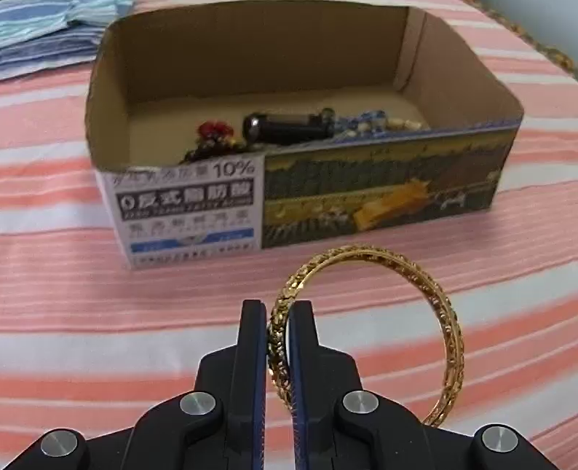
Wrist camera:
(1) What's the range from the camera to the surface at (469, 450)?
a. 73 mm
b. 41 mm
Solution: a
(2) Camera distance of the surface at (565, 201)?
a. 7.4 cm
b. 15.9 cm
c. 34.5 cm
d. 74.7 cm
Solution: c
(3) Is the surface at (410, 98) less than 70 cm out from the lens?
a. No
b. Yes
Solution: b
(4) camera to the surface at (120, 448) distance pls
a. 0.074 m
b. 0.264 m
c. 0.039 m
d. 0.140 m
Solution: a
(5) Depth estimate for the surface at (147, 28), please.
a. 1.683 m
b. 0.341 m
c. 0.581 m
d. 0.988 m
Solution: b
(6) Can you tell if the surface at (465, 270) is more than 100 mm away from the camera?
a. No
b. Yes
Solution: b
